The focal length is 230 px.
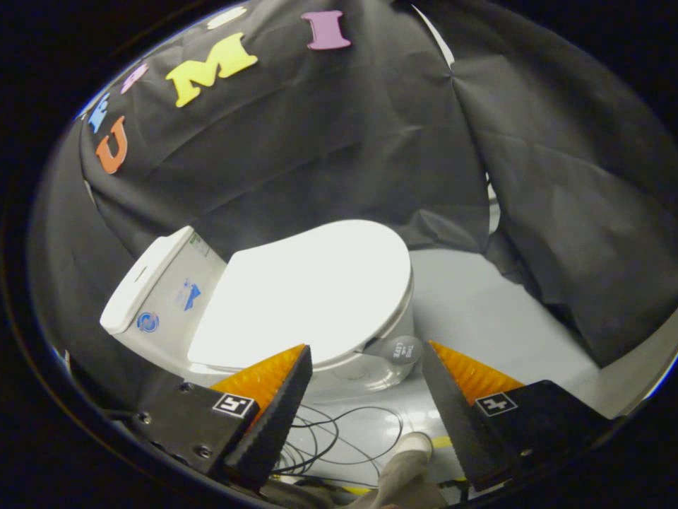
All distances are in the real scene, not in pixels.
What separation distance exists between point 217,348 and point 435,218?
99.1 cm

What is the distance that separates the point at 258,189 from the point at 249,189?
0.043 metres

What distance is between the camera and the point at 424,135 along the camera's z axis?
725mm

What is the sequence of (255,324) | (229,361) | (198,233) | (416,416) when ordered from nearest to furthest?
1. (229,361)
2. (255,324)
3. (416,416)
4. (198,233)

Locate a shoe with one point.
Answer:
[407,456]

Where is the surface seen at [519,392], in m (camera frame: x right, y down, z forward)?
(0.074, 0.070, 0.055)

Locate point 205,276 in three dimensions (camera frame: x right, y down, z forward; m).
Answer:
(-0.364, 0.064, 0.537)

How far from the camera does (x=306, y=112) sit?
71.8 centimetres

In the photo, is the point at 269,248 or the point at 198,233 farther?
the point at 198,233

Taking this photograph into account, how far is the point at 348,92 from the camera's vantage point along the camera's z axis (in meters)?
0.659

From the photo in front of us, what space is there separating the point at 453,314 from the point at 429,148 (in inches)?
28.62

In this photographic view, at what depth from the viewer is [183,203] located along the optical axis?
0.957 metres

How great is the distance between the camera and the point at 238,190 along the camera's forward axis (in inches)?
37.16

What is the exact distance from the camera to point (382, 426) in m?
0.439

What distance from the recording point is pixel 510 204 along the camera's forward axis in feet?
1.781

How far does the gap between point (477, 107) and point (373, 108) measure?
0.403m

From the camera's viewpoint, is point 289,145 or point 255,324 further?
point 289,145

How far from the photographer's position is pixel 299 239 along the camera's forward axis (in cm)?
51.1
